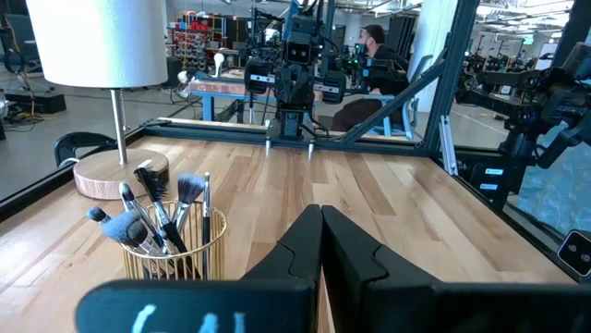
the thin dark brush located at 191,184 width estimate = 21 millimetres
